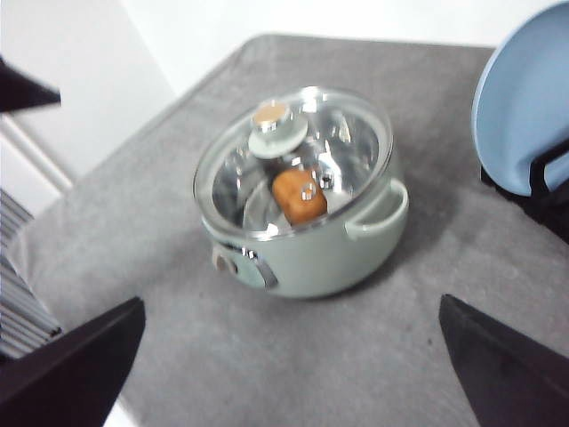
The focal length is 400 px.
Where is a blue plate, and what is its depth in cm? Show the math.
Position in the image: (520, 108)
Endpoints: (520, 28), (520, 194)
Apparent span = 194 - 28 = 166 px
Real span ≈ 17.4 cm
Depth = focal length × real span / apparent span = 400 × 17.4 / 166 = 41.9 cm
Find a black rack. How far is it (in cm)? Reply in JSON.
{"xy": [546, 206], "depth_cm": 44.5}
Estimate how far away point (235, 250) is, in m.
0.428
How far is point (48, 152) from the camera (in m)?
1.402
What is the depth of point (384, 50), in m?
0.811
